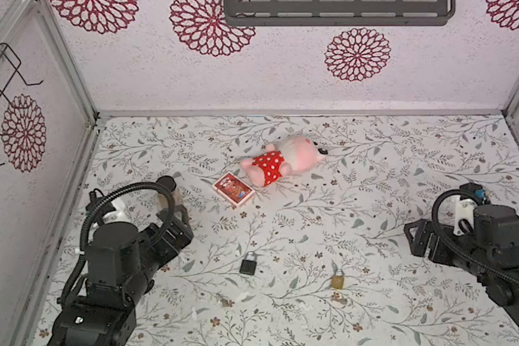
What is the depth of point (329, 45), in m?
1.127
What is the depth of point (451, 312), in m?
0.888
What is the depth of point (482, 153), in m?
1.154
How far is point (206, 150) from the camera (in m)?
1.159
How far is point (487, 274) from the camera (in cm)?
63.3
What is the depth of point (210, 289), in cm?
91.8
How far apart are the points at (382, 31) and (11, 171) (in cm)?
90.0
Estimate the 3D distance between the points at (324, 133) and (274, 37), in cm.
28.5
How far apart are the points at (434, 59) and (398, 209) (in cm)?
41.3
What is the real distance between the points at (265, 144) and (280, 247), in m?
0.291
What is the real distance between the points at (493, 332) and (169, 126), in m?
0.900
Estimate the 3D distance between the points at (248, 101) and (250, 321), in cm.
61.5
